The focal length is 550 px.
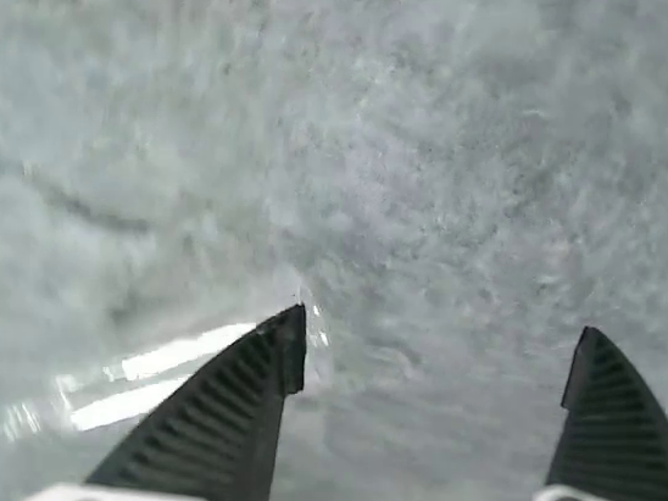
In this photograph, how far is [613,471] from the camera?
81mm

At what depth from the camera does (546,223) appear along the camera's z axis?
0.196 metres

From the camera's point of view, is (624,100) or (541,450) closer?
(624,100)

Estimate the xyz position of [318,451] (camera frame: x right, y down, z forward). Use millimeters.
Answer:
(-6, 81, 224)

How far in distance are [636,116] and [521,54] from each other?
0.153 ft

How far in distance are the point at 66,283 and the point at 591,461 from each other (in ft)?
0.597

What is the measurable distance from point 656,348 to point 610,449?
0.145 metres

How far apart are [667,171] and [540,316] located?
0.225ft

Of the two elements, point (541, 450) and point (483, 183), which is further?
point (541, 450)

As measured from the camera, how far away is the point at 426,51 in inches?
7.14

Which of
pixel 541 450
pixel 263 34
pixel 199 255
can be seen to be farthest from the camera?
pixel 541 450

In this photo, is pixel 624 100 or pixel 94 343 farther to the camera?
pixel 94 343

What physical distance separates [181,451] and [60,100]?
14.2 centimetres

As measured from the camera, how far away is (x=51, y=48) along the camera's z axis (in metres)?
0.181

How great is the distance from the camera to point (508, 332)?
20.8 centimetres

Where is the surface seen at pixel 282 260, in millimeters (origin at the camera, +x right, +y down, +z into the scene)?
(-19, 4, 200)

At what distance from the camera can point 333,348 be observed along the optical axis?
0.211 m

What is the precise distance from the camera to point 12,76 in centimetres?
18.4

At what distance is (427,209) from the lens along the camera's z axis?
0.196 metres

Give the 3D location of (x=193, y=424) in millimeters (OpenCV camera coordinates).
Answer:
(-24, 29, 95)

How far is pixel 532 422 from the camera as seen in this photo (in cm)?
21.9

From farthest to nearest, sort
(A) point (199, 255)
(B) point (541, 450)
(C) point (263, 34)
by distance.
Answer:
(B) point (541, 450), (A) point (199, 255), (C) point (263, 34)
